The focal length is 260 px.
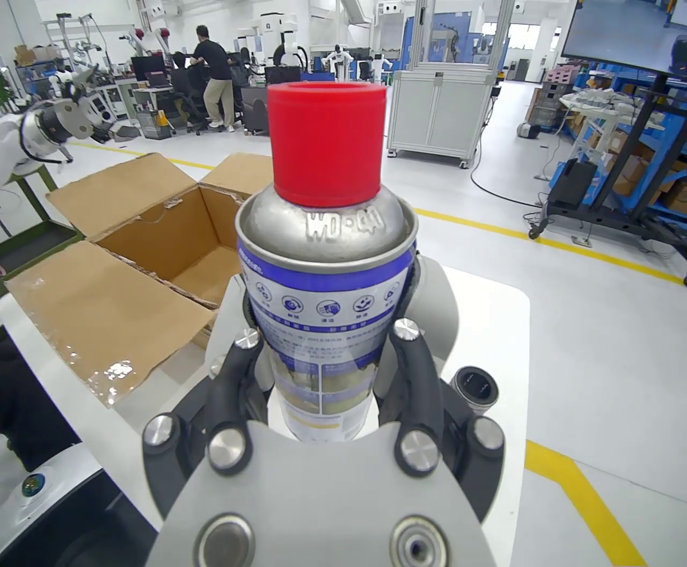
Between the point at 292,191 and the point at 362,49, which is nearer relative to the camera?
the point at 292,191

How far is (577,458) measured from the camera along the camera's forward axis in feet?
2.479

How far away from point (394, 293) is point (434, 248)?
1.657m

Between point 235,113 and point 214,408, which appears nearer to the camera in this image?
point 214,408

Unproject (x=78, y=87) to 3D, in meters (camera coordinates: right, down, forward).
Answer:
(-0.452, -0.327, 0.408)

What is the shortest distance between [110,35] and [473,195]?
6.682 meters

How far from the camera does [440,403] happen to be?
65mm

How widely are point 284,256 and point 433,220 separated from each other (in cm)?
197.9

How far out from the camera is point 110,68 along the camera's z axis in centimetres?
386.5

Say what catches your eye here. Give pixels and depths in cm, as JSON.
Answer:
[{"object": "metal-rimmed cylinder", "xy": [475, 386], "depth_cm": 30.9}, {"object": "red cap", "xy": [327, 145], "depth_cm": 6.3}]

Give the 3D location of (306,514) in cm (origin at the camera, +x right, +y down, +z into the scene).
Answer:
(-0.5, 4.7, 4.7)

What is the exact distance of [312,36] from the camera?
193.14 inches

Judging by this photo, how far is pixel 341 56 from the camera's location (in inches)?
182.88

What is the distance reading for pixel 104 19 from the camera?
13.600 ft

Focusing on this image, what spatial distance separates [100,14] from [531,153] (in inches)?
298.35

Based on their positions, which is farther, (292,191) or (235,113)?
(235,113)

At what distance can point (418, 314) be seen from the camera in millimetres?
89

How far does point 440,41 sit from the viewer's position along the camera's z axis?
227.9 cm
